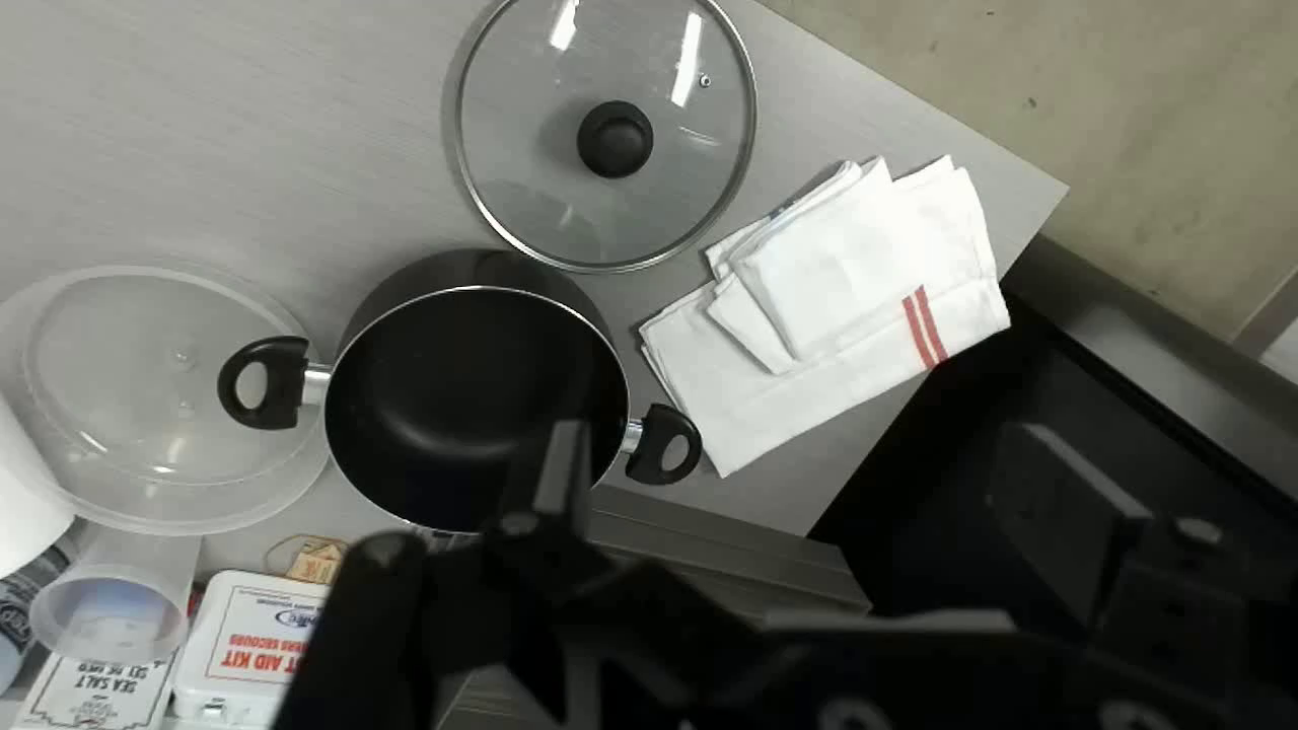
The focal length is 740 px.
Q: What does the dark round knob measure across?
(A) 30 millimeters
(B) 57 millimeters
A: (B) 57 millimeters
